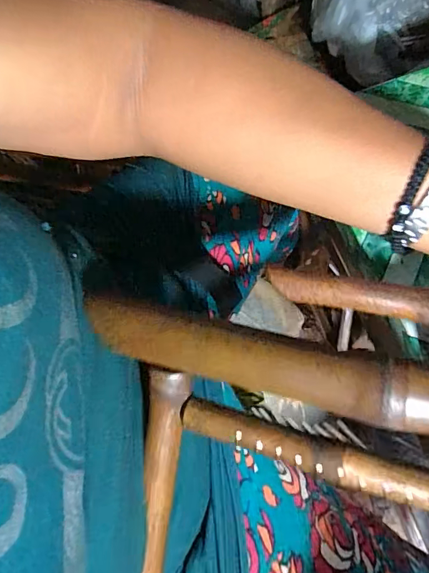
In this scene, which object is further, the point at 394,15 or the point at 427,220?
the point at 394,15

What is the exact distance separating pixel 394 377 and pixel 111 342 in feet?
0.51

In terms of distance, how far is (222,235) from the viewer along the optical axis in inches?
17.93

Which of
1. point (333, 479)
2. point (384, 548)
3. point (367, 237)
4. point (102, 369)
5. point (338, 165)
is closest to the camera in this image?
point (338, 165)

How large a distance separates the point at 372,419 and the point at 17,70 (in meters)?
0.23

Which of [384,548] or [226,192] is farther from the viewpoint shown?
[226,192]

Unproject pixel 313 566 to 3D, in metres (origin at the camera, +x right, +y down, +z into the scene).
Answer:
(0.077, 0.202, 0.360)

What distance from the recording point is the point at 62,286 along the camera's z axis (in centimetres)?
23.3

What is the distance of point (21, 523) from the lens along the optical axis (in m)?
0.20

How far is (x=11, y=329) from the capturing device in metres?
0.20

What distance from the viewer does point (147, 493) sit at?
11.27 inches

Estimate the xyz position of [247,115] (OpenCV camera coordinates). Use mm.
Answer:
(17, -91, 214)

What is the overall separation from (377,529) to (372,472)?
21.1cm

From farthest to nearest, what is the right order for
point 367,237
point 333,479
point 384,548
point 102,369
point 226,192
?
point 226,192 > point 384,548 > point 367,237 > point 102,369 > point 333,479

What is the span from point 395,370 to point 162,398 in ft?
0.43

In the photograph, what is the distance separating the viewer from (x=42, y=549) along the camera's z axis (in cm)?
20.3

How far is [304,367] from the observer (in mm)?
230

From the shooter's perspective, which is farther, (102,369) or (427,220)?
(102,369)

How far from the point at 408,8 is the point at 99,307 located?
0.55m

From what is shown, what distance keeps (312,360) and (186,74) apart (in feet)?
0.53

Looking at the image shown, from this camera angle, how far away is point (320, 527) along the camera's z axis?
1.248 ft

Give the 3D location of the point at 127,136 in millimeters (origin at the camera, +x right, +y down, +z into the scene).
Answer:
(-48, -84, 233)

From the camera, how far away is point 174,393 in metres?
0.27
